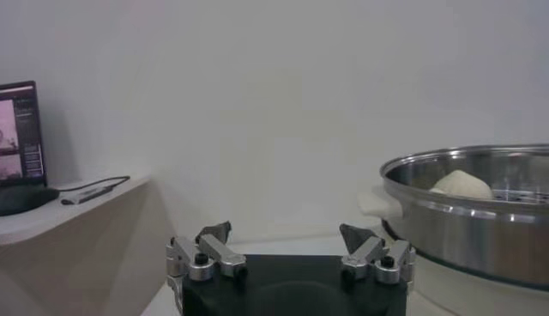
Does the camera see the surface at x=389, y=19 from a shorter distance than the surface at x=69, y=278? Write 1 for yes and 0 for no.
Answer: 1
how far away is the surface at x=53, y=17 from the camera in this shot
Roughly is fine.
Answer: 68 cm.
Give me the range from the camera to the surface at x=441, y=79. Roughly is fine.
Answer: 62 cm.
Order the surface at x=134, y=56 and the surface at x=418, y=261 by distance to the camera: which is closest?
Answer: The surface at x=418, y=261.
